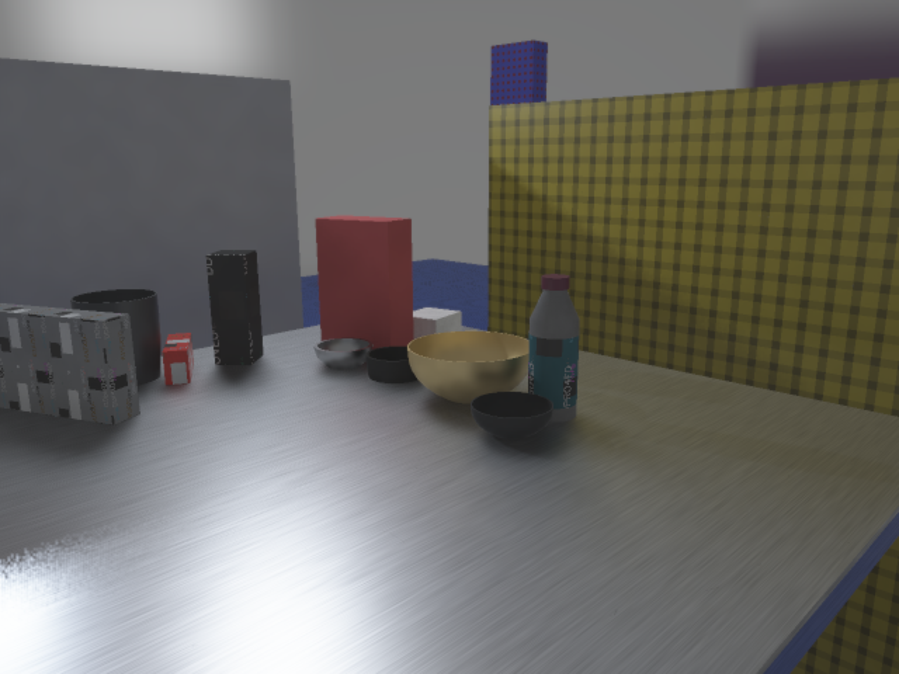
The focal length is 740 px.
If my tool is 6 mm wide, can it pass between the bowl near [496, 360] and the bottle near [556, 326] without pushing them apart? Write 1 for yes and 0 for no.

1

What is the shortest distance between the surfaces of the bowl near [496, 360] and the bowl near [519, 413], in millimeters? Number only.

17

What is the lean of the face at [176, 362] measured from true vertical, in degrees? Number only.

0

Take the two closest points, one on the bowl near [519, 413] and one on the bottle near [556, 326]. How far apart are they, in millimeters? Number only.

5

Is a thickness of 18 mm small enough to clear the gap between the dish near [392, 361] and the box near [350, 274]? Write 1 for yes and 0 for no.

1

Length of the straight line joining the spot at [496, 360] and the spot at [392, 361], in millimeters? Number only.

132

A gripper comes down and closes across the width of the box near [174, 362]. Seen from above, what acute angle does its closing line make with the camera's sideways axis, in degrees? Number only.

16

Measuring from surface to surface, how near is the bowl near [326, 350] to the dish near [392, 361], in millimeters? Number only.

12

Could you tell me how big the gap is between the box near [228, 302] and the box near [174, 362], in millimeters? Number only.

29

